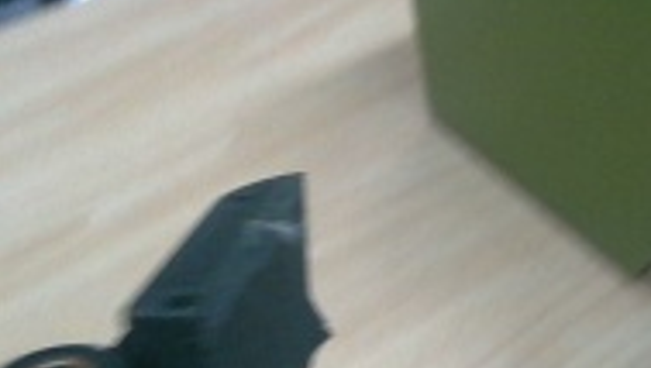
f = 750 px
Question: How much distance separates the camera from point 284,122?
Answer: 33.9 centimetres

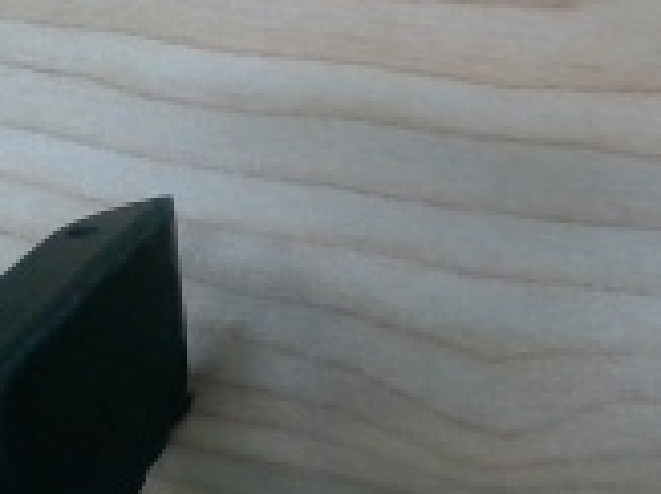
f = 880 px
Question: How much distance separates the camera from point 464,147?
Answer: 11.4 centimetres

